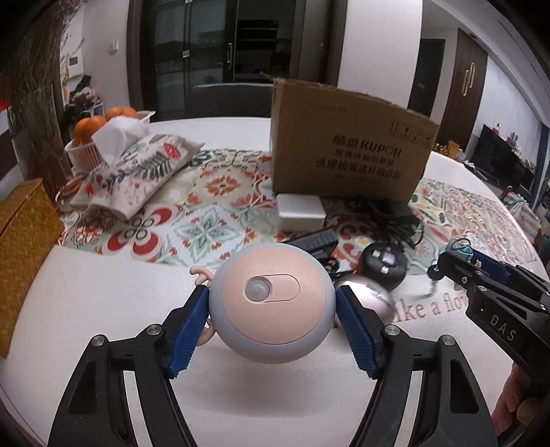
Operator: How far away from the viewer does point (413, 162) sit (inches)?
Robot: From the viewpoint of this photo, point (413, 162) is 9.6 inches away.
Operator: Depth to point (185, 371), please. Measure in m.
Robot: Point (185, 371) appears at a camera distance of 0.126 meters.
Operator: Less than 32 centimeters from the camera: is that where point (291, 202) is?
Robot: Yes.
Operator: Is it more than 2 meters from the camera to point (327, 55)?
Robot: No.
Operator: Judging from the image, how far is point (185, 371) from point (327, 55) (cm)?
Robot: Point (327, 55) lies at a distance from point (185, 371) of about 168.2 centimeters.
